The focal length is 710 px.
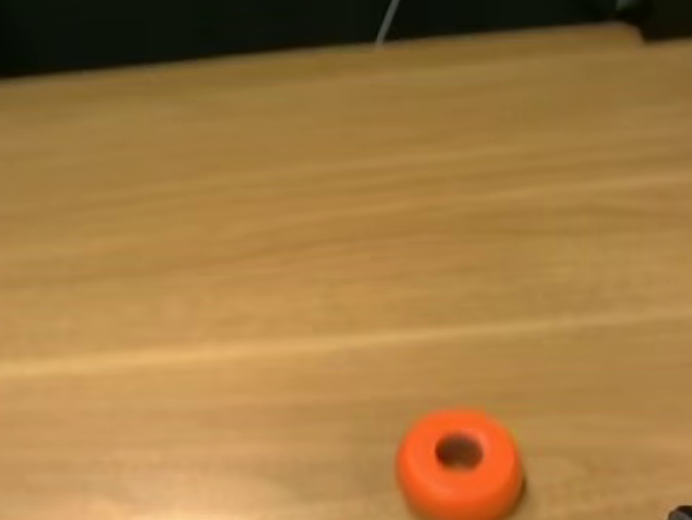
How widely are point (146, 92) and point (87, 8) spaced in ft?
0.46

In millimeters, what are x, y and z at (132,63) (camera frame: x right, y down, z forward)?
(-198, -181, 656)

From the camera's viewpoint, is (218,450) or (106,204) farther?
(106,204)

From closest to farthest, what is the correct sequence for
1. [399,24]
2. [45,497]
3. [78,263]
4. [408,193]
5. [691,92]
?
[45,497]
[78,263]
[408,193]
[691,92]
[399,24]

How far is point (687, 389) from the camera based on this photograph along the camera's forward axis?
280 millimetres

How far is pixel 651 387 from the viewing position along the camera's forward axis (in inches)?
11.08

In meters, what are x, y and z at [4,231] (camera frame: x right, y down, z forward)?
(-0.200, -0.017, 0.404)

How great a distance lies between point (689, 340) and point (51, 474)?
268 millimetres

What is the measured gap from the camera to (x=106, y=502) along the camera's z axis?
0.25 metres

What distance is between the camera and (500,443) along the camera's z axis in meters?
0.24

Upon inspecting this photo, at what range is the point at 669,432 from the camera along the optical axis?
0.26 m

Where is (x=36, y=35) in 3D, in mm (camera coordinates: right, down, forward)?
(-278, -202, 633)

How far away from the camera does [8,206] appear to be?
16.81 inches

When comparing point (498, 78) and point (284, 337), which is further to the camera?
point (498, 78)

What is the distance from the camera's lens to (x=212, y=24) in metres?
0.65

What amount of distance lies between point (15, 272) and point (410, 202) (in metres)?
0.22

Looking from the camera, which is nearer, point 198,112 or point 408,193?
point 408,193

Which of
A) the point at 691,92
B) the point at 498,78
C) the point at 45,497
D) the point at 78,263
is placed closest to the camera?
the point at 45,497

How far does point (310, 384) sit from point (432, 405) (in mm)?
52

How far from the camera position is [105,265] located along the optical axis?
0.37 m

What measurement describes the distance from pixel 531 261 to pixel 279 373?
0.14 meters

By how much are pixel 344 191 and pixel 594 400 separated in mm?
194

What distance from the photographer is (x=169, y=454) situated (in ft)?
0.88
